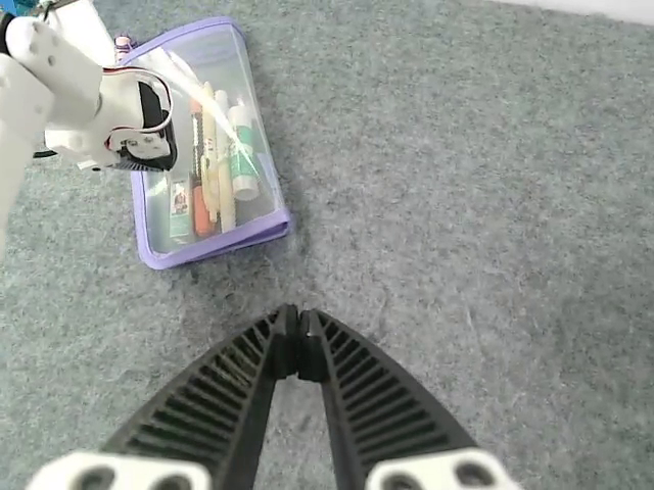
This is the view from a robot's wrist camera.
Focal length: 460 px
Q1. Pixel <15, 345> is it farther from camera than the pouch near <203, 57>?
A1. no

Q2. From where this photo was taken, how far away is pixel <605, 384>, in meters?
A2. 0.287 meters

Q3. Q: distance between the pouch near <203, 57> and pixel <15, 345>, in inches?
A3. 11.4 inches

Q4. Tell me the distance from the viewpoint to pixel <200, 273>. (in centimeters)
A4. 35.4 centimeters

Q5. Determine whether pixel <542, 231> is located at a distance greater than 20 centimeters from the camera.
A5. yes

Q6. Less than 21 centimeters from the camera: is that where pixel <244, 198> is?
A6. no

